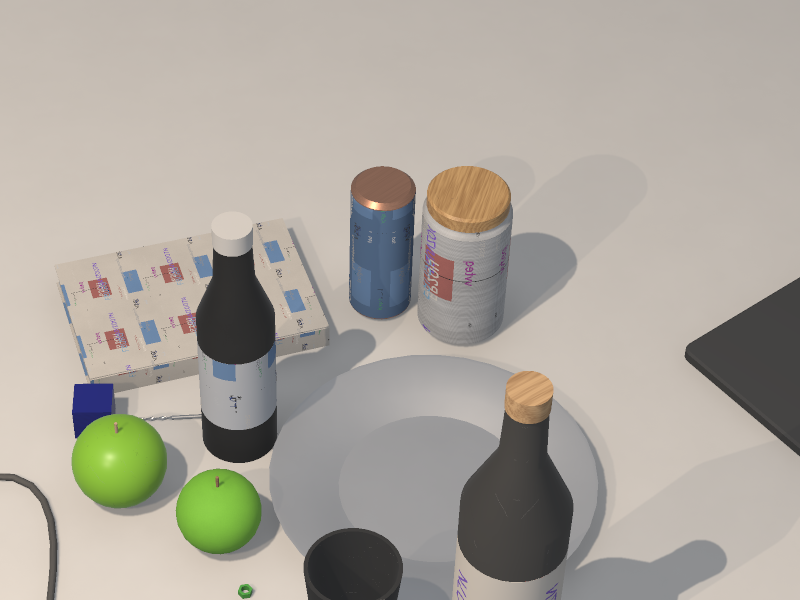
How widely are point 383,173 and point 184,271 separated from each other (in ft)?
0.66

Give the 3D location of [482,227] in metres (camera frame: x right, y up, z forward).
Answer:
(0.066, 0.058, 1.636)

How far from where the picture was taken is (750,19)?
6.763 feet

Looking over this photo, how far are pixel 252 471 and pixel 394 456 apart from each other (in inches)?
4.47

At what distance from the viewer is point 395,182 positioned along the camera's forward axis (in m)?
1.67

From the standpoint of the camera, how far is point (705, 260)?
1814 millimetres

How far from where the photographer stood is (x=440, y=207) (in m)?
1.64

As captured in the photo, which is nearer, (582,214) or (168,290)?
(168,290)

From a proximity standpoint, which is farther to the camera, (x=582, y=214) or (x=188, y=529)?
(x=582, y=214)

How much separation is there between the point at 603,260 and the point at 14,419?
0.53m

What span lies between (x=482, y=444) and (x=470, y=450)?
12 millimetres

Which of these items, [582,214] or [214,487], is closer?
[214,487]

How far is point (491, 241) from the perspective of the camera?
164.8 centimetres

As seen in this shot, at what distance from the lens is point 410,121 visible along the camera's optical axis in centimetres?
193.5

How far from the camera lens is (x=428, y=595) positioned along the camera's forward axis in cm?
153.0

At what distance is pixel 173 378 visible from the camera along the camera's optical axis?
1.69 meters

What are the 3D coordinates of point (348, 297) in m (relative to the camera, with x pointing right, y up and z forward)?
(-0.044, 0.002, 1.769)
